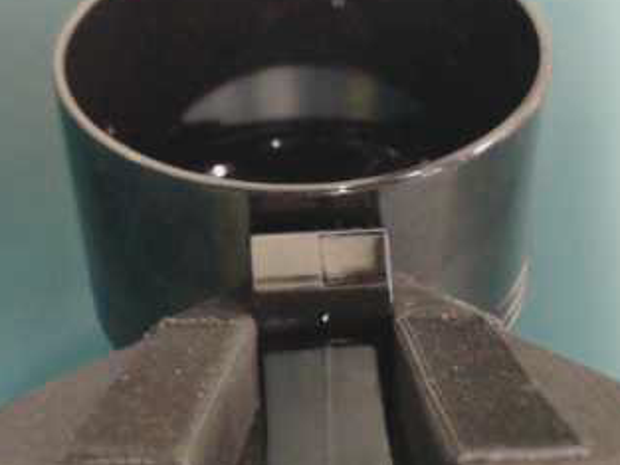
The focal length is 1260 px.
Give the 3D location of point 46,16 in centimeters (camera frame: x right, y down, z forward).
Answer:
(-5.9, -4.8, 28.3)

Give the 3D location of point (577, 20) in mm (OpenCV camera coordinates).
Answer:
(59, -47, 279)

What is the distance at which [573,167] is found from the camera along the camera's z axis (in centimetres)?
25.6

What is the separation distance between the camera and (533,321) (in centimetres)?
24.0

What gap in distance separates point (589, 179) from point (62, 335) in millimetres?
109

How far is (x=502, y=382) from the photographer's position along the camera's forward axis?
106 millimetres

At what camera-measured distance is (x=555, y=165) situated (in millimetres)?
256

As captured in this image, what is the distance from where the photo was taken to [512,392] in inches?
4.05

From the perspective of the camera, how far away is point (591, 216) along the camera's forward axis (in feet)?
0.82

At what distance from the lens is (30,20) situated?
0.924 ft

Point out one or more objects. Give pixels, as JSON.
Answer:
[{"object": "handle", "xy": [325, 266]}]

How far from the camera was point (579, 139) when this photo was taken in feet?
0.85
